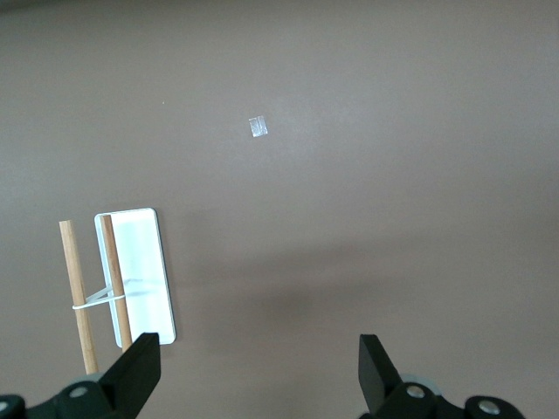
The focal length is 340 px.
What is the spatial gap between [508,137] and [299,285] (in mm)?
405

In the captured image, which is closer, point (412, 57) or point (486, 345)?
point (412, 57)

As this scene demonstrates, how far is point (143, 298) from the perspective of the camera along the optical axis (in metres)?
0.581

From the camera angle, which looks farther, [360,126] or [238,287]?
[238,287]

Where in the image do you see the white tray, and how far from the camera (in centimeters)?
[144,262], 57.4 centimeters

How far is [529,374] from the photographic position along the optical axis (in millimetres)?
557

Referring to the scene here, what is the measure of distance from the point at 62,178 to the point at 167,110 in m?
0.217

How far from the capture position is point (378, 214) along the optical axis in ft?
1.791

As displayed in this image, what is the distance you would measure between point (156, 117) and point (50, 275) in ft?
1.105

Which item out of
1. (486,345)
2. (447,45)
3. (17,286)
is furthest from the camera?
(17,286)

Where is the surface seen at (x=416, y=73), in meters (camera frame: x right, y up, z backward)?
(0.207, 0.216, -0.521)

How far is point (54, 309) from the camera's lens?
596 mm

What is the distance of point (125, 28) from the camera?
21.27 inches

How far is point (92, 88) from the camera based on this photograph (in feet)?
1.815

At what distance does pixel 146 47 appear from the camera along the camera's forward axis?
0.541 meters

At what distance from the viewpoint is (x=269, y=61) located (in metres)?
0.532

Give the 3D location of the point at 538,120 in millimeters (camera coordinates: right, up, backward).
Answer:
(395, 144, -517)

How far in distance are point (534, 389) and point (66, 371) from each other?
0.810 meters
